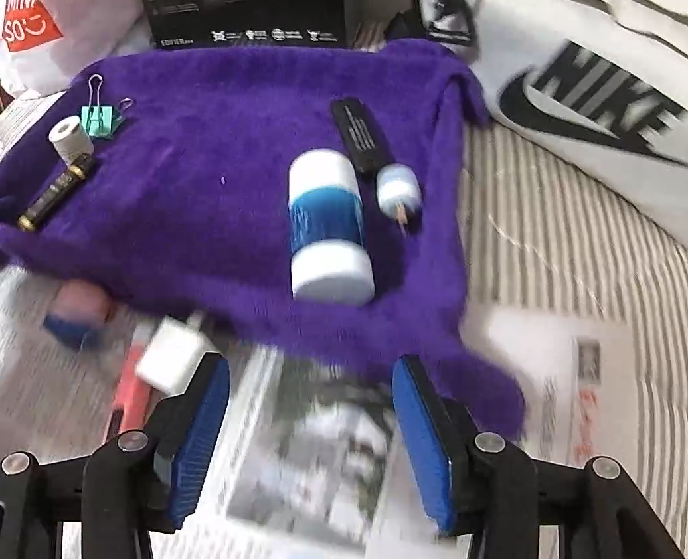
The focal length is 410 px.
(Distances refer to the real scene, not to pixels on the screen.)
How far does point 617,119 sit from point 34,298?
37.4 centimetres

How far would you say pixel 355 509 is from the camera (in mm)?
149

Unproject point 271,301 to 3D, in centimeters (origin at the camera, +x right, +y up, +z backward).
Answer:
(-2.9, -0.9, -16.0)

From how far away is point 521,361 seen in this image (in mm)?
174

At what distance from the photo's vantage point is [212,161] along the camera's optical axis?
0.831 ft

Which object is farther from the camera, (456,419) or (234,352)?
(234,352)

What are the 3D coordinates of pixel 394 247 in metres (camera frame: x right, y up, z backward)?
(0.026, 0.016, -0.210)

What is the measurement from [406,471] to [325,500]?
0.035 m

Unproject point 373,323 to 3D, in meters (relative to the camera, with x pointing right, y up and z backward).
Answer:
(0.011, -0.017, -0.153)

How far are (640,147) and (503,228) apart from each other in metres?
0.103

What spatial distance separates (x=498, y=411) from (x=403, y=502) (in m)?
0.053

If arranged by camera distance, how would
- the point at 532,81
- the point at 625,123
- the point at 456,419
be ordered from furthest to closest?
the point at 532,81, the point at 625,123, the point at 456,419

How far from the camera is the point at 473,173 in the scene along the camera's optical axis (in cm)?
24.6

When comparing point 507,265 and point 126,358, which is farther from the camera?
point 507,265

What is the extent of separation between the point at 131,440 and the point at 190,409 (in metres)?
0.017

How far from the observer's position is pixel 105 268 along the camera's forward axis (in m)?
0.175

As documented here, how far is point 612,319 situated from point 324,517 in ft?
0.574

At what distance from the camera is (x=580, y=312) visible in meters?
0.191

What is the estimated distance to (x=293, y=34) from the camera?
0.325 m

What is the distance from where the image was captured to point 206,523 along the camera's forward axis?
145mm

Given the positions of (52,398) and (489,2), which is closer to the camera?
(52,398)

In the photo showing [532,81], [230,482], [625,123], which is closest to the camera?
[230,482]

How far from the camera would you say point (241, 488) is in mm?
154
